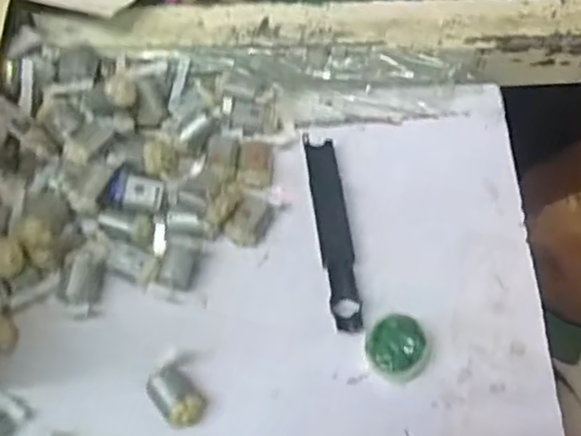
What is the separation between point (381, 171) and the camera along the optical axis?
0.407 metres

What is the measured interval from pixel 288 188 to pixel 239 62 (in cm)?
9.5

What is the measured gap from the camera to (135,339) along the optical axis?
37.7 centimetres

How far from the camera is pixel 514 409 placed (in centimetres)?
34.0

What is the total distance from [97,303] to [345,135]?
0.172m

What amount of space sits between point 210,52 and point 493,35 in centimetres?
18.8

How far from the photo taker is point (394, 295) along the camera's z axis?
1.228 ft

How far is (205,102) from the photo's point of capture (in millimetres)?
422

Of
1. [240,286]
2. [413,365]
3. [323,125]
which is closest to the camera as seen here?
[413,365]

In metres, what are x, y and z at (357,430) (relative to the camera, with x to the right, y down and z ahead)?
(0.035, 0.111, 0.346)

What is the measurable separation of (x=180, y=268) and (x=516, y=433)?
7.85 inches

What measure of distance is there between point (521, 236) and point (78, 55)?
283mm

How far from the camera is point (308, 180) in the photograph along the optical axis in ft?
1.340

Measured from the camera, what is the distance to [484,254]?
0.381 metres

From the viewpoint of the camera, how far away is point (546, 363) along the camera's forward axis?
1.137 feet

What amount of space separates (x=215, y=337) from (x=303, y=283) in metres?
0.056

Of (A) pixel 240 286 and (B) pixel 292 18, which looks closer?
(A) pixel 240 286

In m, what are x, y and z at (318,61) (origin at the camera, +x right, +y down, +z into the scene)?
(0.019, -0.103, 0.440)

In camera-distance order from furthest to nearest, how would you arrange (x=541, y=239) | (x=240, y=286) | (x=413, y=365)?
(x=541, y=239)
(x=240, y=286)
(x=413, y=365)

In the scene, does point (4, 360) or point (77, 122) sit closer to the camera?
point (4, 360)

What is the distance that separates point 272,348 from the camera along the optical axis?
0.370 meters

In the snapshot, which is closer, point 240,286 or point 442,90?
point 240,286

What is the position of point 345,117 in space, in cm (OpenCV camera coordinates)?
(3.6, -6.5, 43.1)
